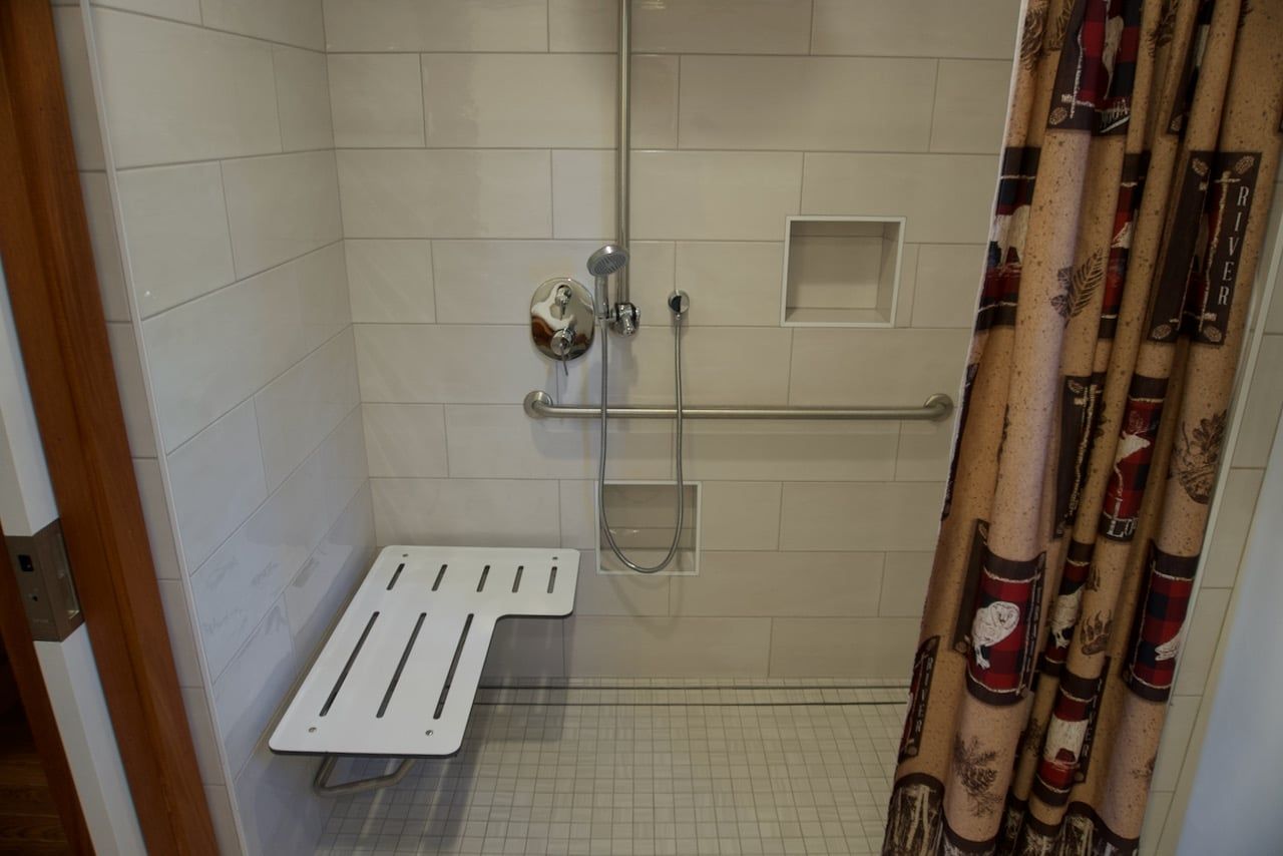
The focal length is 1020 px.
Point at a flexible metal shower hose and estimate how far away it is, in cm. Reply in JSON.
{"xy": [601, 457], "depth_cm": 239.0}
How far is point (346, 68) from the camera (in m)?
2.164
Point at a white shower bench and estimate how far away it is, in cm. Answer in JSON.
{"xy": [415, 653], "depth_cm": 214.7}
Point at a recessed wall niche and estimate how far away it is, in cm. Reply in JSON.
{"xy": [842, 271], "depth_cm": 239.6}
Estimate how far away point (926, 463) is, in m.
2.468
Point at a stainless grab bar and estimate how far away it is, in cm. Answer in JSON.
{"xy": [630, 412], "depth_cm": 237.9}
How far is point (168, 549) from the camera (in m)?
1.618
